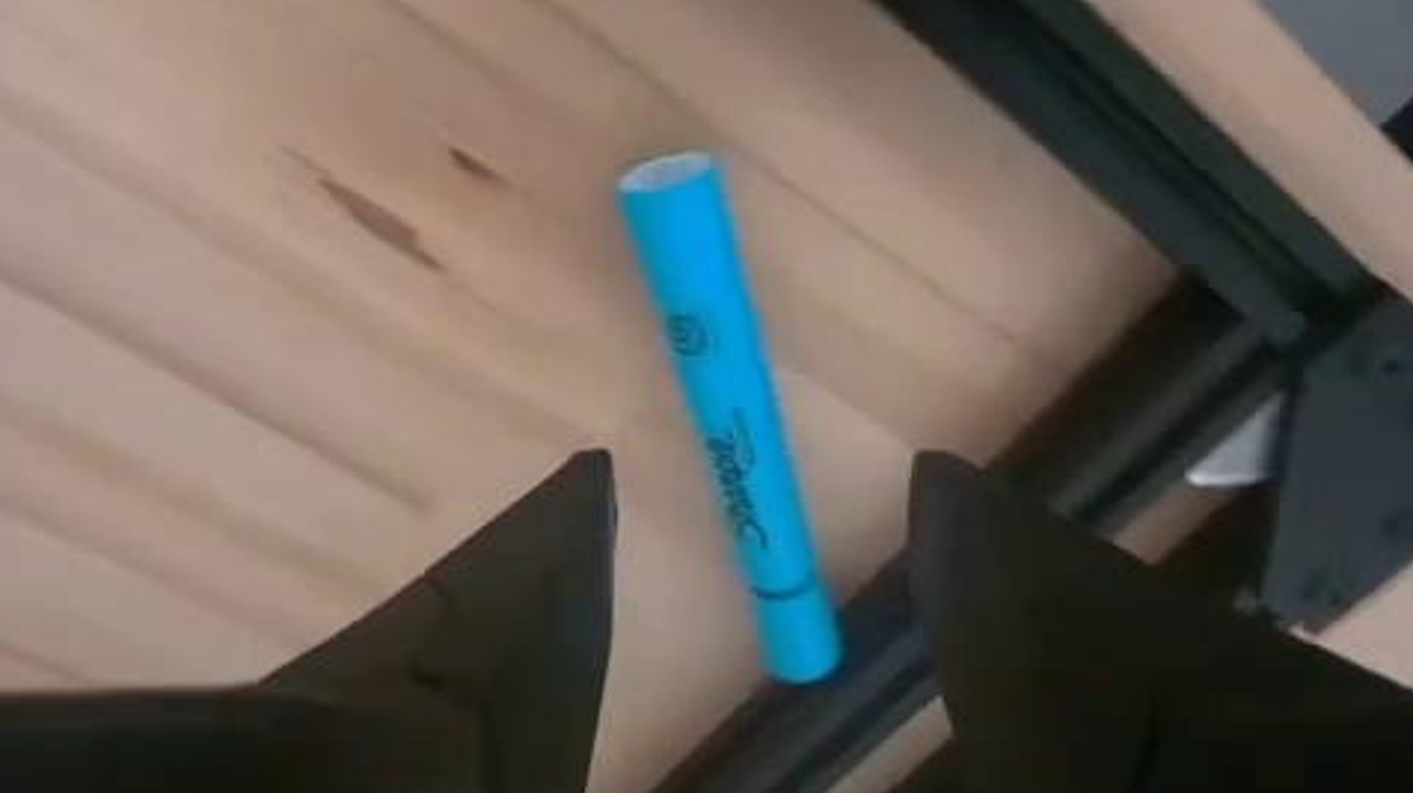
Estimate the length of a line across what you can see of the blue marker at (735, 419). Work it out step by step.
True size ≈ 1.5 cm
Edge pixels: (699, 429), (776, 409)
Apparent size = √((776 - 699)² + (429 - 409)²) = 80 px
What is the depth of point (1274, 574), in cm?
19.8
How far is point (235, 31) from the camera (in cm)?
15.7
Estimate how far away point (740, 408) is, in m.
0.177
